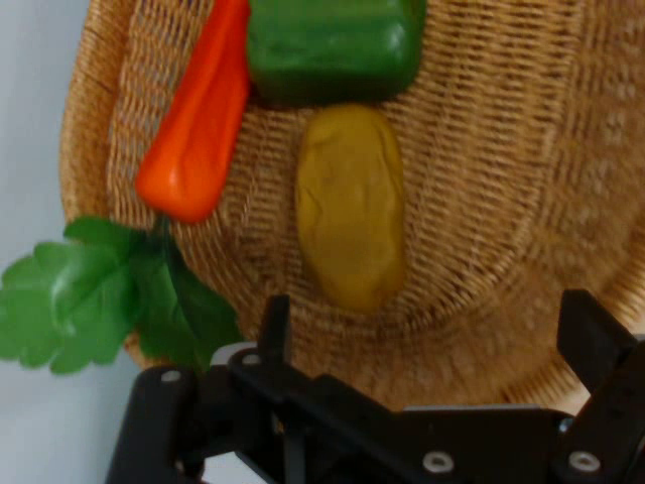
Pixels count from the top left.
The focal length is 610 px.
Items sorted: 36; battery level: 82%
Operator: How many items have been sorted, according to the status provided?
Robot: 36 items
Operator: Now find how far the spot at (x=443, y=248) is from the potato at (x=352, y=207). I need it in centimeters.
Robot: 6.4
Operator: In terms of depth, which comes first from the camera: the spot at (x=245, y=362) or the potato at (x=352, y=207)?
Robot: spot at (x=245, y=362)
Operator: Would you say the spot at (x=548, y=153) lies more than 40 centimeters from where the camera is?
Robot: No
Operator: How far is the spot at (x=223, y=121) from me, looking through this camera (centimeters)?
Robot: 30.3
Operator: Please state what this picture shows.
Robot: The picture shows a wicker basket holding a yellowish-brown, potato-like object, a green pepper-like object and an orange carrot-like object with green leaves, viewed from above a black gripper.
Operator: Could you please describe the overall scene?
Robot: A woven basket rests on a pale surface and contains several objects resembling vegetables: one green, one orange with leaves, and one yellowish-brown. The green leaves extend over the edge of the basket. Black gripper parts with visible screws occupy the bottom of the view.
